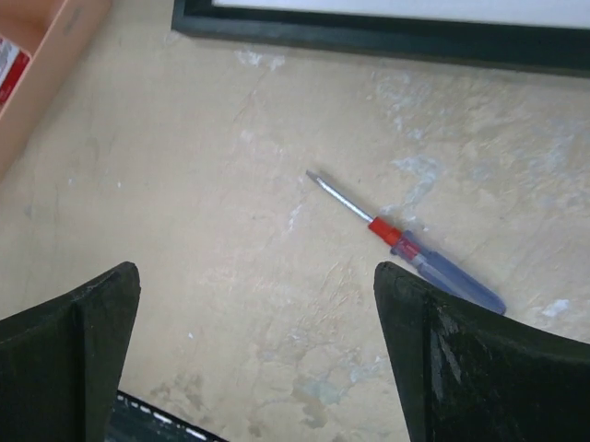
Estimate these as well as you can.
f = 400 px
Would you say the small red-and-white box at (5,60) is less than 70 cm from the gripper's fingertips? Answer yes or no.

Yes

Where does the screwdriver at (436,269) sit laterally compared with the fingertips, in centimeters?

12.0 cm right

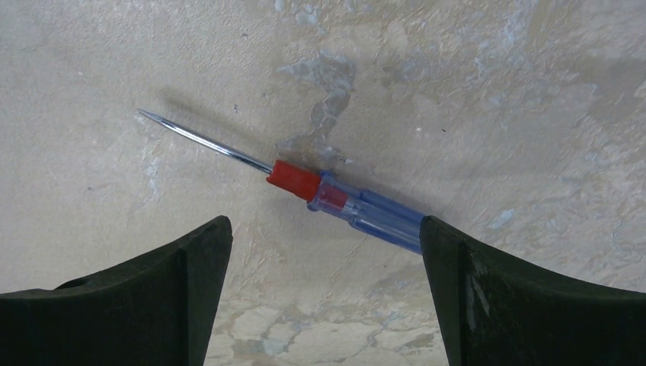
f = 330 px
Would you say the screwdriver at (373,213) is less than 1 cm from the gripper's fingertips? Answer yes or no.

No

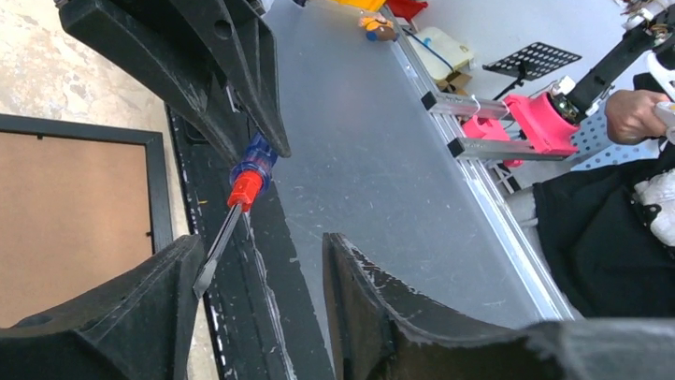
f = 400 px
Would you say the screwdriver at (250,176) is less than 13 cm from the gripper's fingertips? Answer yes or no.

Yes

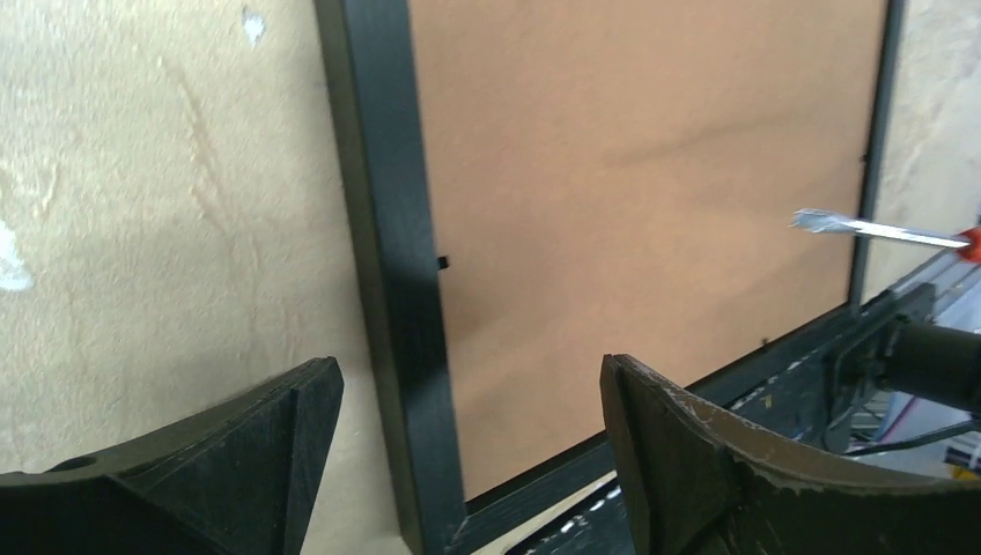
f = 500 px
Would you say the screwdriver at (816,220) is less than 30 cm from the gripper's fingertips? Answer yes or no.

Yes

